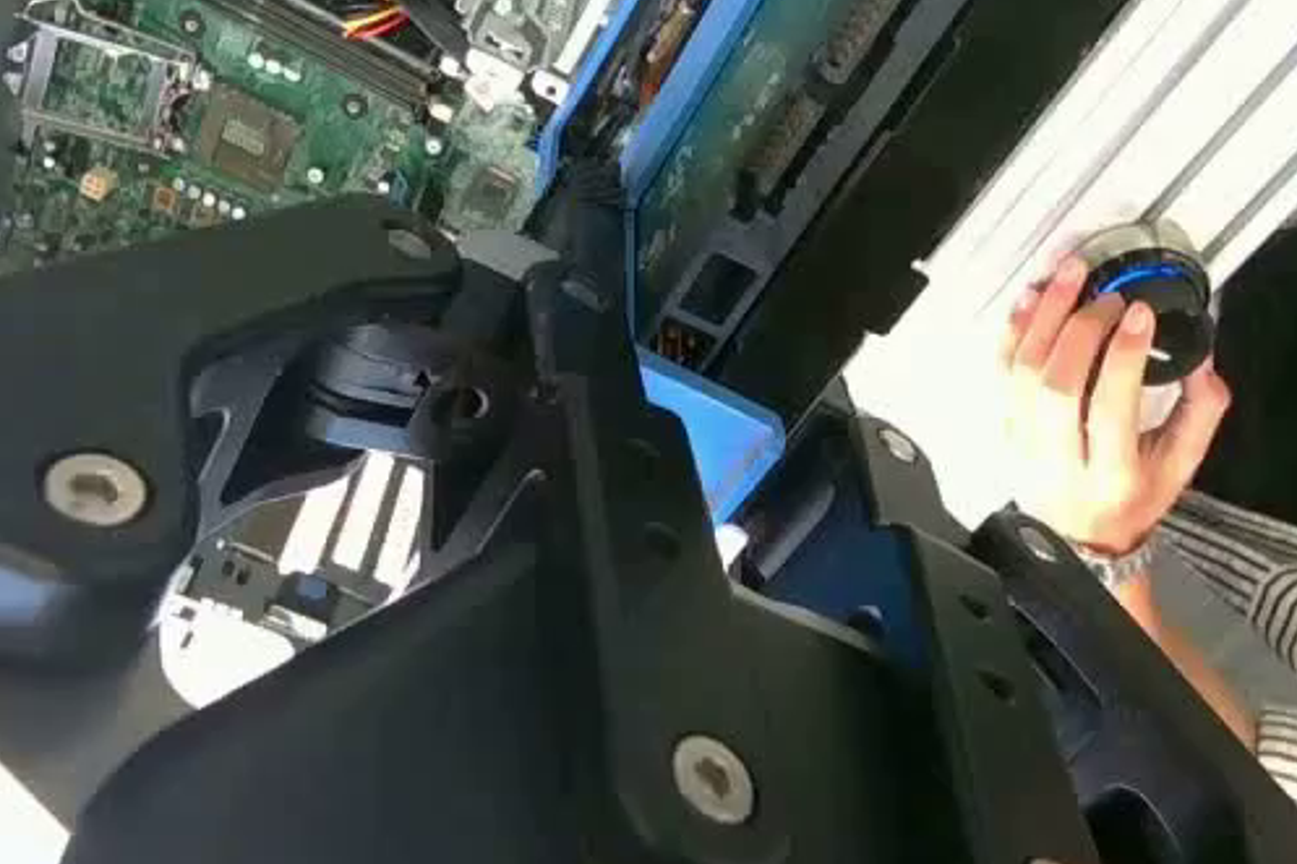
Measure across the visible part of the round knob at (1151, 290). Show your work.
True size ≈ 7.3 cm
Edges: (1105, 233), (1205, 357)
Size in the image = √((1205 − 1105)² + (357 − 233)²) = 159 px
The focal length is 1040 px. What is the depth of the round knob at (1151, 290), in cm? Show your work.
Depth = focal length × true size / size in the image = 1040 × 7.3 / 159 = 47.7 cm
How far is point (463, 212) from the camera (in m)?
0.48
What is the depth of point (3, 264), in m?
0.50
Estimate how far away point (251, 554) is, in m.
0.45
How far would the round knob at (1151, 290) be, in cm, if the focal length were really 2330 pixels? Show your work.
Depth = focal length × true size / size in the image = 2330 × 7.3 / 159 = 107.0 cm
